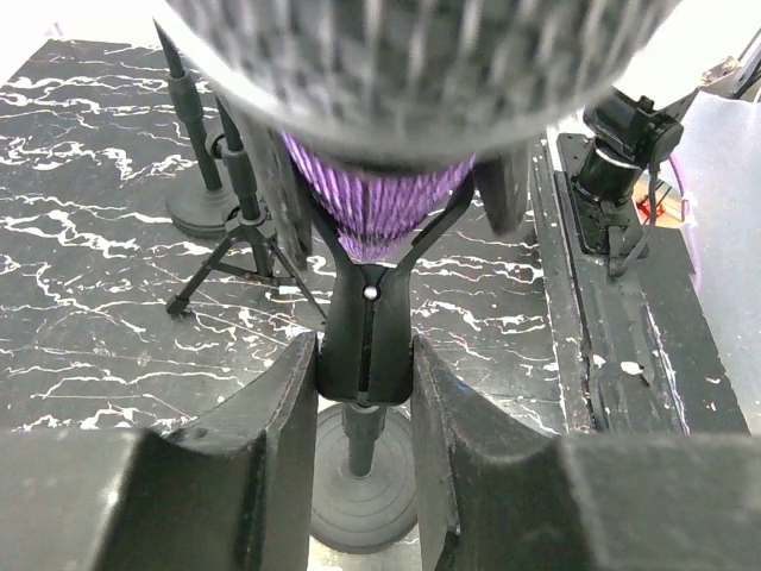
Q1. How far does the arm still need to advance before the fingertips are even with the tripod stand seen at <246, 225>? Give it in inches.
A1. 7.6 inches or so.

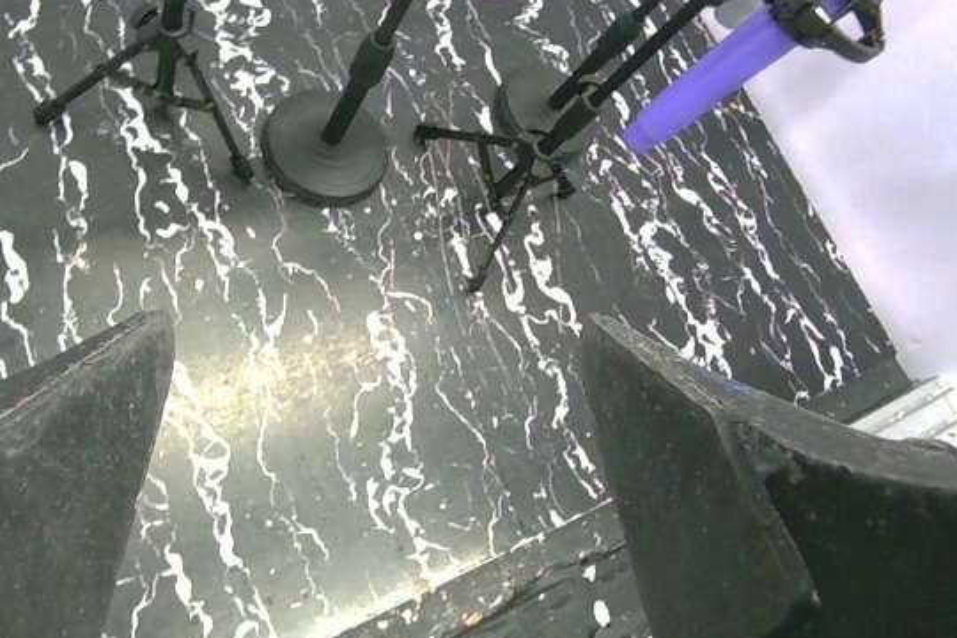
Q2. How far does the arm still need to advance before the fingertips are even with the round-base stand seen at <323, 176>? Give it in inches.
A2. 13.1 inches or so.

